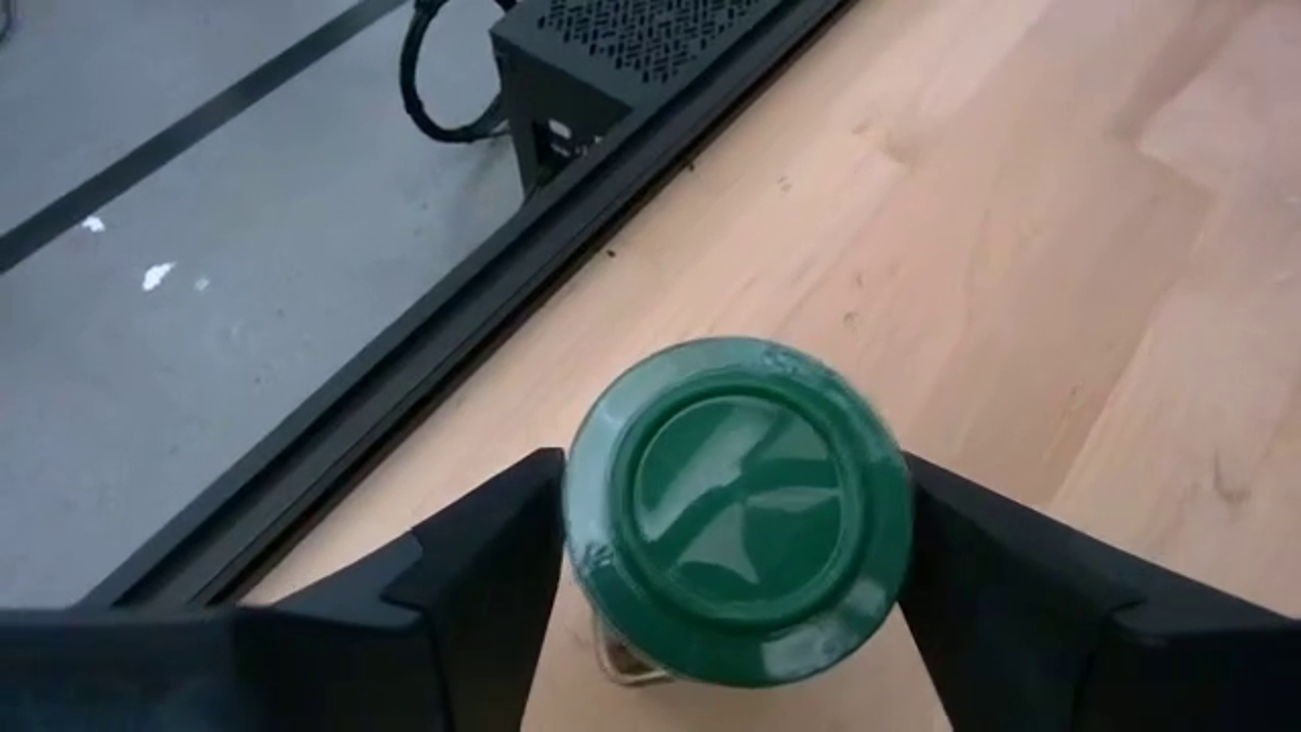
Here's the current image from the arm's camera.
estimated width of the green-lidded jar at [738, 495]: 4.3cm
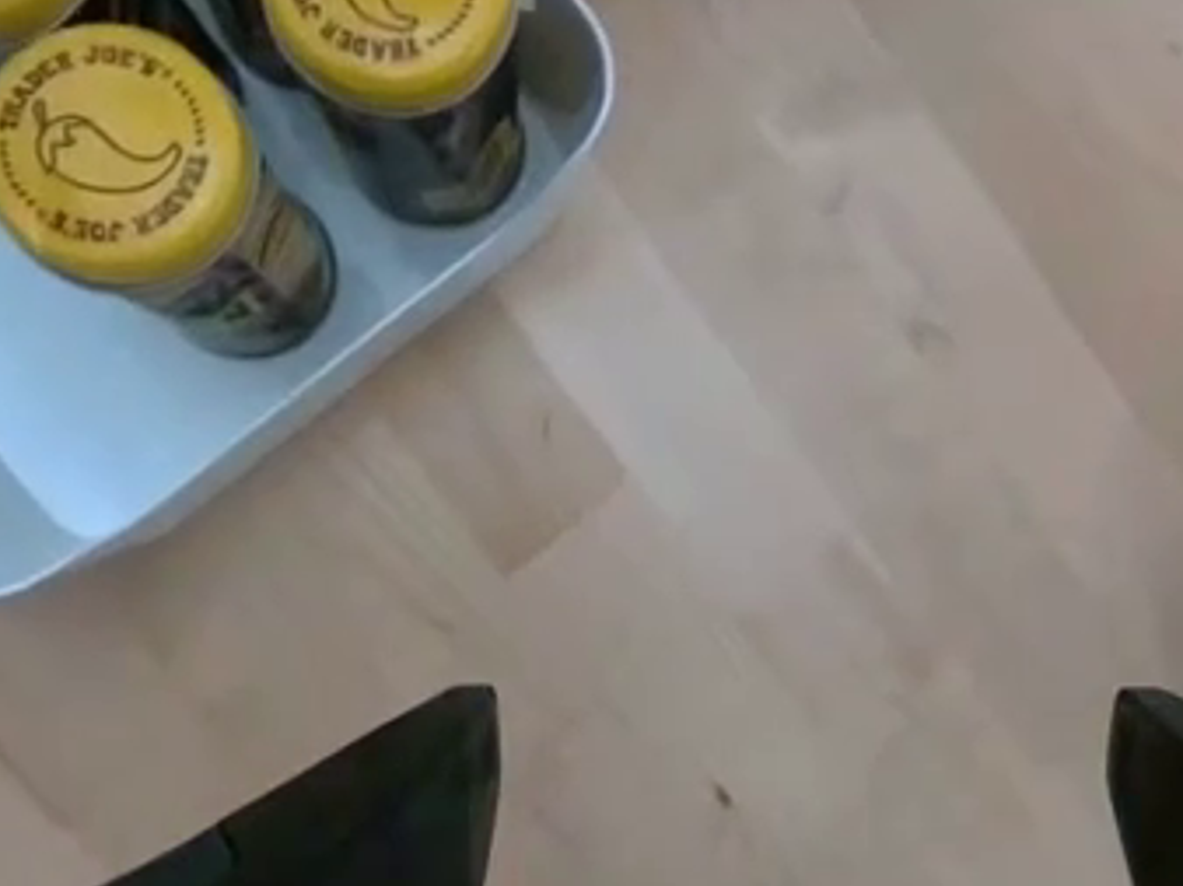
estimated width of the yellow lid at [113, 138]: 5.0cm
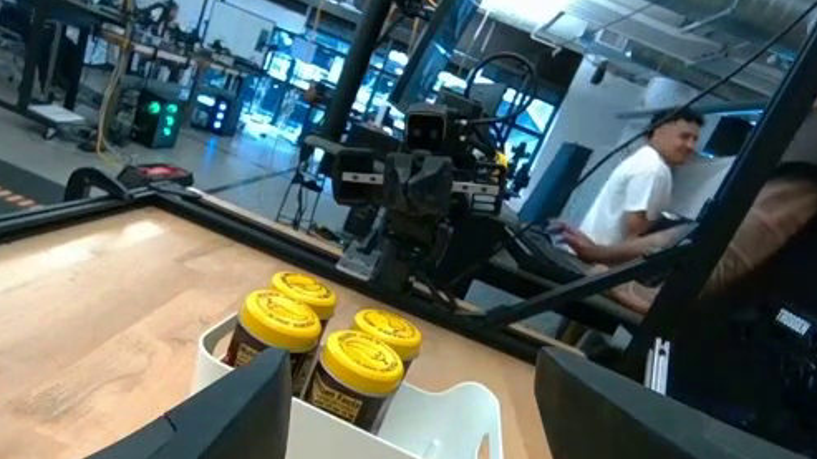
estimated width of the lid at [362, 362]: 4.5cm
